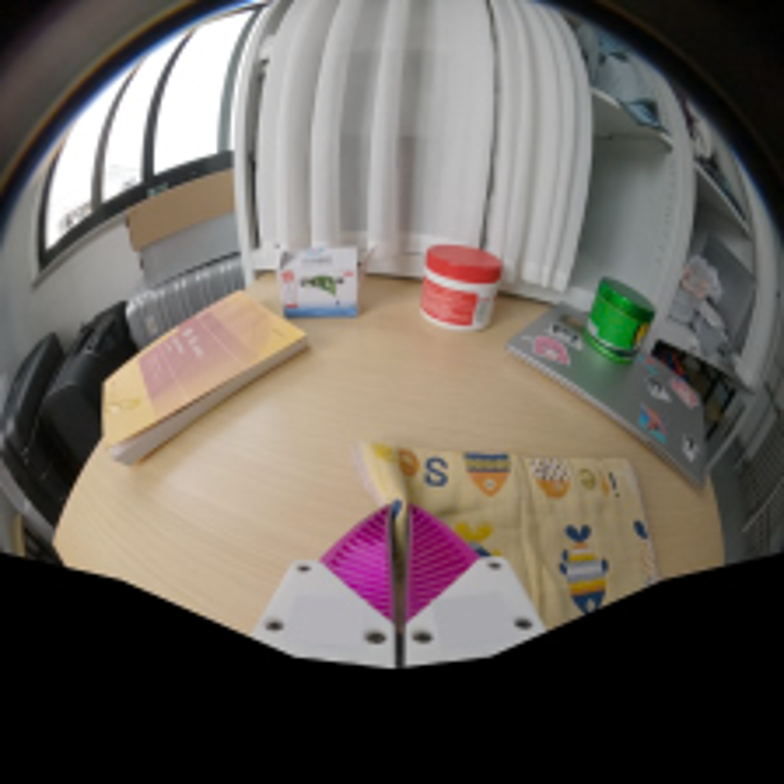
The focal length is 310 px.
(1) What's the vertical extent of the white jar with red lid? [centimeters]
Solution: 8.8 centimetres
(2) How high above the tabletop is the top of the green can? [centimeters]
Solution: 10.1 centimetres
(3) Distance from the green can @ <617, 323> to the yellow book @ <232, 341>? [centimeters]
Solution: 45.5 centimetres
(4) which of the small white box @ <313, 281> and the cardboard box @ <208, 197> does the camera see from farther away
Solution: the cardboard box
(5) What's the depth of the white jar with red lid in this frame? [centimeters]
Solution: 32.5 centimetres
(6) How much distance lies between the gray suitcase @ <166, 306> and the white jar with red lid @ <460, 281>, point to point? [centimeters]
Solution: 68.7 centimetres
